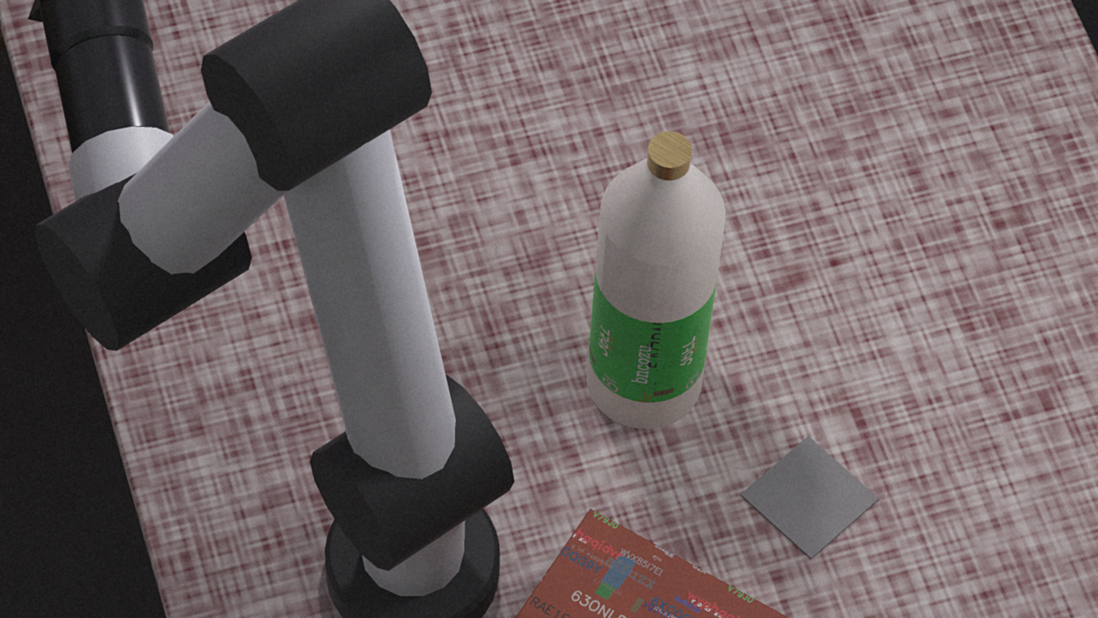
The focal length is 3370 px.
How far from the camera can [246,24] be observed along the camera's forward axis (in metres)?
2.72

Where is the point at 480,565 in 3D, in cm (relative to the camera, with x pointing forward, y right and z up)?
(243.4, -5.0, -18.6)

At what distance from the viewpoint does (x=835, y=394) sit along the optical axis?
2559mm

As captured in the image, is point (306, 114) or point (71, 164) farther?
point (71, 164)

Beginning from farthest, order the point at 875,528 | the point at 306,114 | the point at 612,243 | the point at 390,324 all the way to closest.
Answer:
the point at 875,528 → the point at 612,243 → the point at 390,324 → the point at 306,114

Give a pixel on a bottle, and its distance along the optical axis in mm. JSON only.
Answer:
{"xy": [654, 287], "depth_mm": 2365}

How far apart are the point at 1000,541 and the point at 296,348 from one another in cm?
55.0

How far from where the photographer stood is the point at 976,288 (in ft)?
8.57

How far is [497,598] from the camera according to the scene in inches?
96.85

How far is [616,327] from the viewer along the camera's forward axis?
2.43 metres

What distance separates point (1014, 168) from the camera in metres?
2.67

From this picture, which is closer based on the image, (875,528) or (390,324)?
(390,324)

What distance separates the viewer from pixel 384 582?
7.916 feet

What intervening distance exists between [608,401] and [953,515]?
27.0 cm

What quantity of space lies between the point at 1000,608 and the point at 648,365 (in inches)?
12.38

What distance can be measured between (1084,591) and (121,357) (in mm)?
743

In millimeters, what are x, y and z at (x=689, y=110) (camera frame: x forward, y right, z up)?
(2691, 112, 159)

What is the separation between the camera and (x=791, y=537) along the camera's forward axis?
249.1 cm
